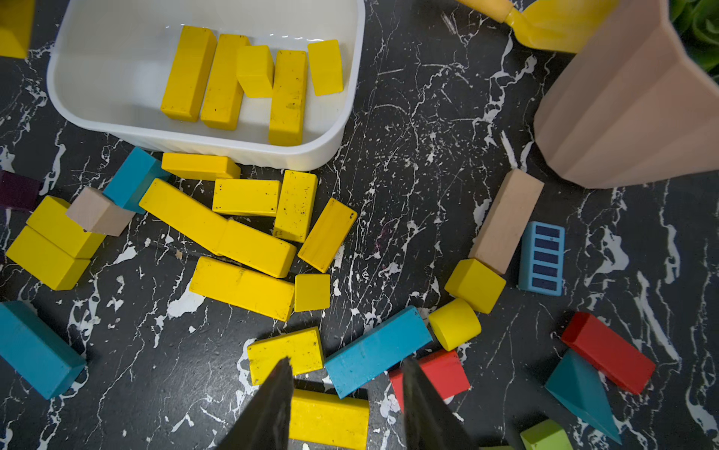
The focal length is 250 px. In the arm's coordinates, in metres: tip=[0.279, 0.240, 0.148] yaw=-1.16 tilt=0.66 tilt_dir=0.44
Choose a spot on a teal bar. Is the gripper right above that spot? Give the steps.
Teal bar: at (376, 350)
Going straight down, the gripper lands at: (353, 320)
Error right in the picture: about 0.020 m
Error up in the picture: about -0.020 m
Picture right, in the arm's axes = (cos(yaw), sin(yaw)) = (cos(-1.16), sin(-1.16)) = (0.399, -0.917)
Picture up, in the arm's axes = (-sin(yaw), cos(yaw)) = (0.917, 0.399)
Move = error right * picture right + error up * picture up = 0.020 * (0.399, -0.917) + (-0.020) * (0.917, 0.399) = (-0.010, -0.026) m
Goal = tip + move = (0.279, 0.240) + (-0.010, -0.026) = (0.269, 0.214) m
Length of the move = sqrt((-0.010)^2 + (-0.026)^2) = 0.028 m
Lined up (within 0.02 m)? 0.028 >= 0.02, so no
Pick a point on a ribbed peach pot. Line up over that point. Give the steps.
Ribbed peach pot: at (622, 116)
Going straight down, the gripper lands at: (353, 320)
Error right in the picture: about 0.177 m
Error up in the picture: about 0.132 m
Picture right, in the arm's axes = (cos(yaw), sin(yaw)) = (cos(-1.16), sin(-1.16)) = (0.399, -0.917)
Picture up, in the arm's axes = (-sin(yaw), cos(yaw)) = (0.917, 0.399)
Move = error right * picture right + error up * picture up = 0.177 * (0.399, -0.917) + 0.132 * (0.917, 0.399) = (0.192, -0.110) m
Goal = tip + move = (0.279, 0.240) + (0.192, -0.110) = (0.471, 0.130) m
Length of the move = sqrt(0.192^2 + (-0.110)^2) = 0.221 m
Lined up before moving (within 0.02 m)? 0.221 >= 0.02, so no
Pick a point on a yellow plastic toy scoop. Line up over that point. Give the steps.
Yellow plastic toy scoop: at (544, 23)
Going straight down, the gripper lands at: (353, 320)
Error right in the picture: about 0.197 m
Error up in the picture: about 0.280 m
Picture right, in the arm's axes = (cos(yaw), sin(yaw)) = (cos(-1.16), sin(-1.16)) = (0.399, -0.917)
Picture up, in the arm's axes = (-sin(yaw), cos(yaw)) = (0.917, 0.399)
Move = error right * picture right + error up * picture up = 0.197 * (0.399, -0.917) + 0.280 * (0.917, 0.399) = (0.335, -0.069) m
Goal = tip + move = (0.279, 0.240) + (0.335, -0.069) = (0.614, 0.171) m
Length of the move = sqrt(0.335^2 + (-0.069)^2) = 0.342 m
Lined up before moving (within 0.02 m)? 0.342 >= 0.02, so no
